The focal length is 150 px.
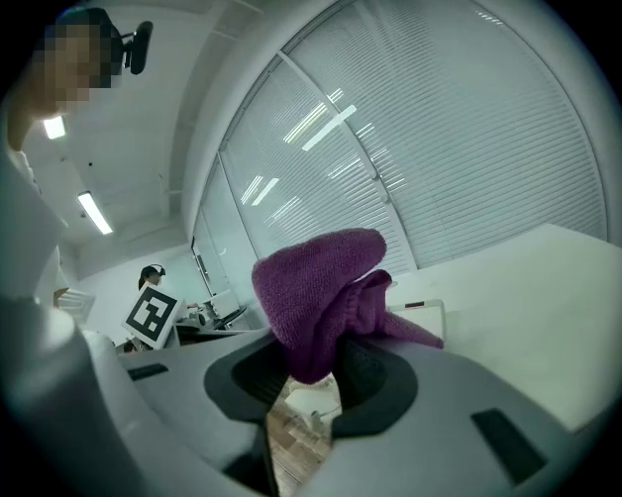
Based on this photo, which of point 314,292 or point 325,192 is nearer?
point 314,292

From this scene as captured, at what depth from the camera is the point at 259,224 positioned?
1.119m

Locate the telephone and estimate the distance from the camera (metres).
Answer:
[426,314], 0.225 metres

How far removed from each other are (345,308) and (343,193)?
26.62 inches

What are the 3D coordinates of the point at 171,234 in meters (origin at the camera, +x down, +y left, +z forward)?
(-0.362, 3.499, 2.929)

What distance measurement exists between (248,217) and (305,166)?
697 millimetres

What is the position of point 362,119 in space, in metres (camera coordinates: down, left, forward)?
(-0.560, -0.226, 0.508)

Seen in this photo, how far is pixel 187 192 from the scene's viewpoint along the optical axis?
2.207 m

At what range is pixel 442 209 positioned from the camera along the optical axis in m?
0.450

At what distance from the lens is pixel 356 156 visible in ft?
1.918

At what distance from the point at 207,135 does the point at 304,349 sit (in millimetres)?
2217

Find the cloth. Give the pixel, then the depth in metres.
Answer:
[318, 290], 0.077 metres

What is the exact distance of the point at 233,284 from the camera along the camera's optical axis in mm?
1839

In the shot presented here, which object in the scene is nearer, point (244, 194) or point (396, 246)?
point (396, 246)

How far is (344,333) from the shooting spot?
0.261 ft

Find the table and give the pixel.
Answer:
[527,290]

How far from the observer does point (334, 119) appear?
0.574 metres

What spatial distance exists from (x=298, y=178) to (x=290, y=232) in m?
0.332

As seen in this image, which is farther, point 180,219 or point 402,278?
point 180,219

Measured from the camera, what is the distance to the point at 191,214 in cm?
229.9
